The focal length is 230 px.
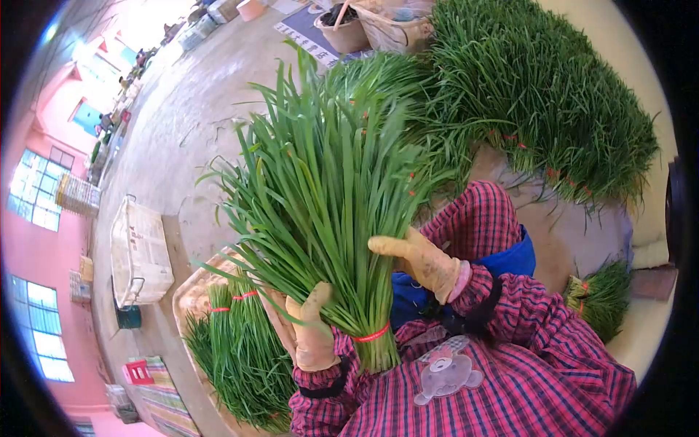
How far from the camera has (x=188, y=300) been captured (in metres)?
0.678

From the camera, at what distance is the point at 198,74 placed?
1.829 metres

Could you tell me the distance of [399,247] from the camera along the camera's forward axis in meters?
0.269

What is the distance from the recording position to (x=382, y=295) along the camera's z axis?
0.305 meters

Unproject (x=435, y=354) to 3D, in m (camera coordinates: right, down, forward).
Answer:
(0.128, 0.192, 0.243)

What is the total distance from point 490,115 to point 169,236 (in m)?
1.850

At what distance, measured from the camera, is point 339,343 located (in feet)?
1.486

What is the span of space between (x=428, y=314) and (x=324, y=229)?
1.005 ft

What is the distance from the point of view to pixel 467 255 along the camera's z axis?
0.357 metres

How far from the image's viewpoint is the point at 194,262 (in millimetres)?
1088

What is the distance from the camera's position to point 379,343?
12.33 inches

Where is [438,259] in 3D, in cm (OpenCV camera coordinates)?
(12.1, 5.8, 26.2)

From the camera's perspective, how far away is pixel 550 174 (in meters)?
0.578

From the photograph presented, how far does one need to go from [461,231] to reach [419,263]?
0.159 metres

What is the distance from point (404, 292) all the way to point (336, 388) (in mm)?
235

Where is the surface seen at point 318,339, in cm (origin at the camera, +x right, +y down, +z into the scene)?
(-3.4, 17.6, 27.8)

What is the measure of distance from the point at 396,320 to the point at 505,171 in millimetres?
716

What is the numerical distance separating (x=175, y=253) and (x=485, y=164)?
174.8cm
